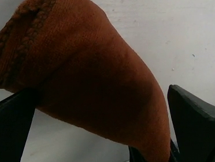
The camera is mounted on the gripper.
Do you know how far the fingertips are from the rolled rust-brown towel at [82, 85]? I need it in centimetres.
Answer: 2.1 cm
